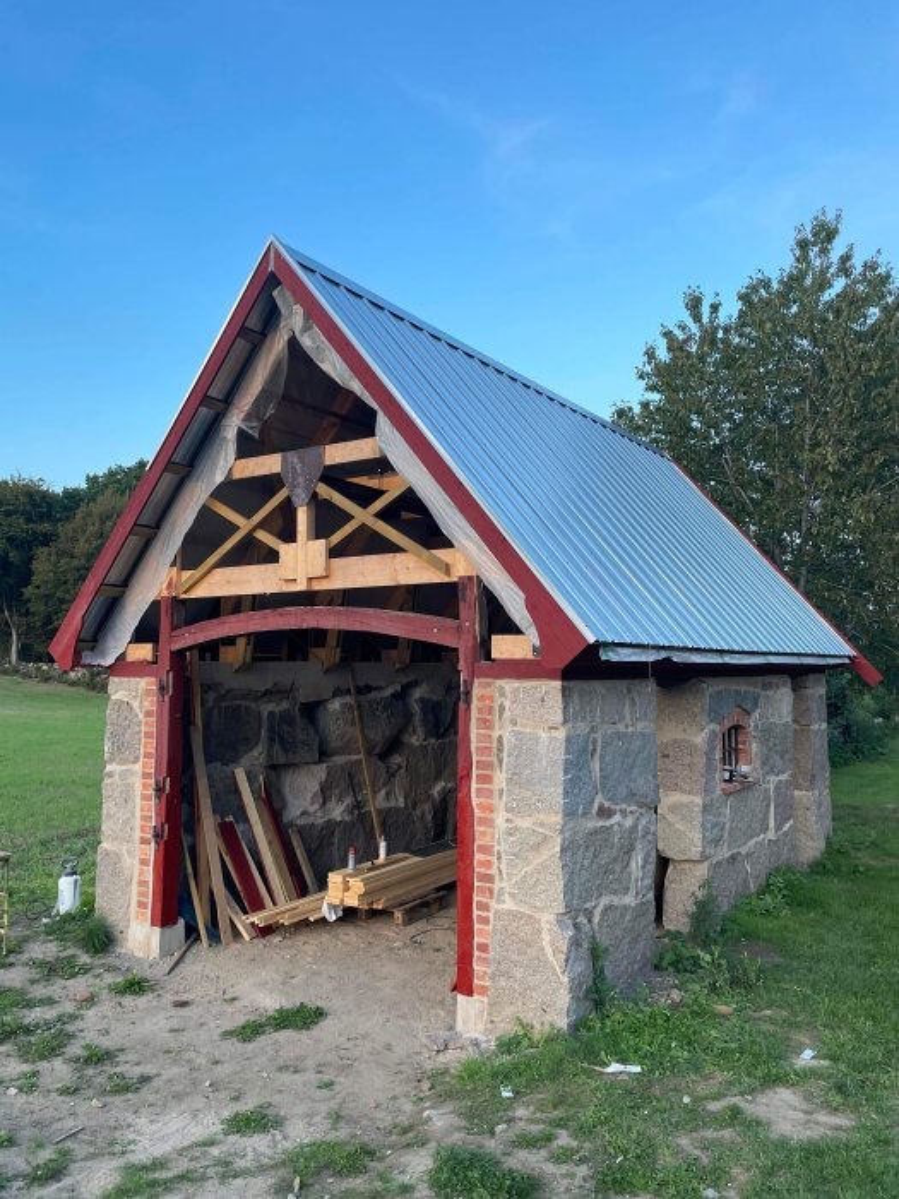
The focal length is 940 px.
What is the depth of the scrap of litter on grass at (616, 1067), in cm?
554.7
